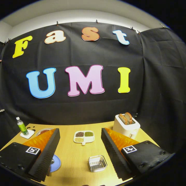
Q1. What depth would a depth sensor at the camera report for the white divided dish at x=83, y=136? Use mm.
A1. 566

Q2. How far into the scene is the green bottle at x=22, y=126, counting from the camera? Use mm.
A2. 477

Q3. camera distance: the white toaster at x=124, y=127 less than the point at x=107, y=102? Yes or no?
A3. Yes.

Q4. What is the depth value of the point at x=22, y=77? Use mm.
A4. 639

